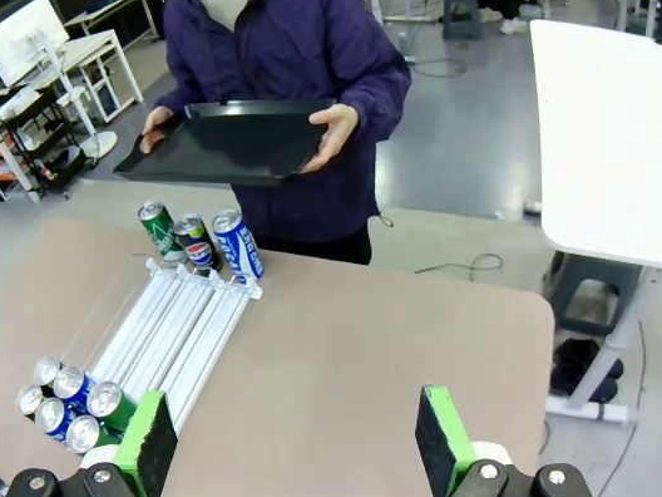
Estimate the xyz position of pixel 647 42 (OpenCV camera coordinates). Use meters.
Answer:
(1.177, -0.754, 1.259)

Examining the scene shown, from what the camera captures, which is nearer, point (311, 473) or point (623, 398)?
point (311, 473)

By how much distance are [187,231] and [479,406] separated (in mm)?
523

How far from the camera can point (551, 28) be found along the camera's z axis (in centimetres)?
137.9

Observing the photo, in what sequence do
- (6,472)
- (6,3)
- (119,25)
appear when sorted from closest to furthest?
(6,472)
(6,3)
(119,25)

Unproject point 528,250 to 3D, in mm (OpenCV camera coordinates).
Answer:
(869, 7, 1872)

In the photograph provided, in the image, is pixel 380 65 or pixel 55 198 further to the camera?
pixel 55 198

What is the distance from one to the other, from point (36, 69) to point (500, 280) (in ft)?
11.624

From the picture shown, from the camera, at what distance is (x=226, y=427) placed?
599 mm

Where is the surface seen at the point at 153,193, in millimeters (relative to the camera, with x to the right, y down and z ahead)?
(-1052, -327, 2547)

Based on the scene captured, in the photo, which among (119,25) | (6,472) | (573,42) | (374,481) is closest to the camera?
(374,481)

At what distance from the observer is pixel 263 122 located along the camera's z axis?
747 mm

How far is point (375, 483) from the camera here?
516mm

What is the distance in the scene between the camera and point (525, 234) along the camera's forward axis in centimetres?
193.7

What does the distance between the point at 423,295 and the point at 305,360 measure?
0.688 ft

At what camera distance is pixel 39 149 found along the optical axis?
252.5 cm

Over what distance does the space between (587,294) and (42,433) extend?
6.005 ft

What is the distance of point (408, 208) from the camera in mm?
2163

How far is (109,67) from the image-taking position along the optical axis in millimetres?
4056

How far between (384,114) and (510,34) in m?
3.501

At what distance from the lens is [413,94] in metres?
2.905

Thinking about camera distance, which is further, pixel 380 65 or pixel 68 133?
pixel 68 133

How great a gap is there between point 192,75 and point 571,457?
1529 millimetres
